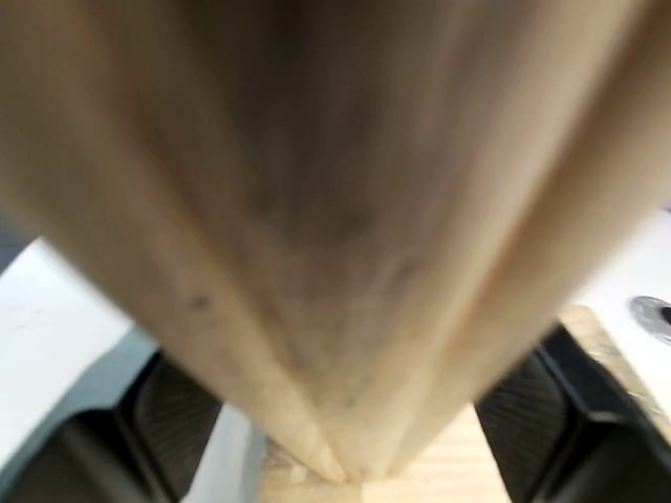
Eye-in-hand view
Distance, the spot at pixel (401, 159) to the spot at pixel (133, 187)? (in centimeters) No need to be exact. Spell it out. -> six centimetres
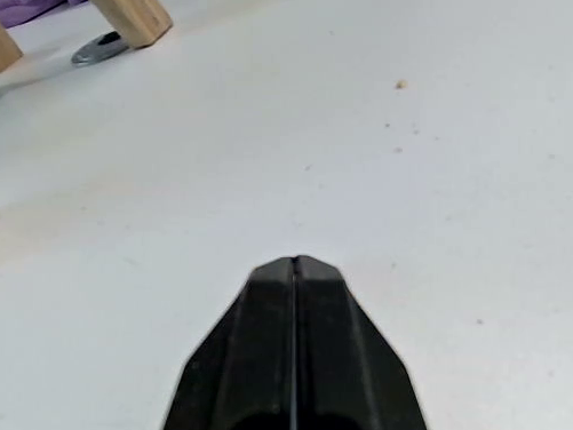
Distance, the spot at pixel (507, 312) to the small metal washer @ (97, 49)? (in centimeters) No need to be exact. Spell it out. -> thirty-two centimetres
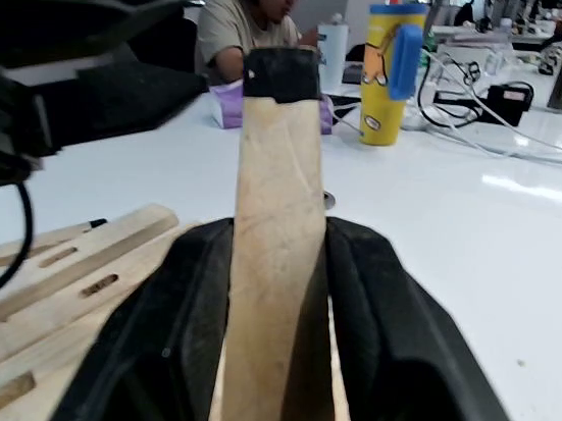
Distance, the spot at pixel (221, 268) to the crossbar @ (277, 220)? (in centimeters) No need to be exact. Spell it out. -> two centimetres
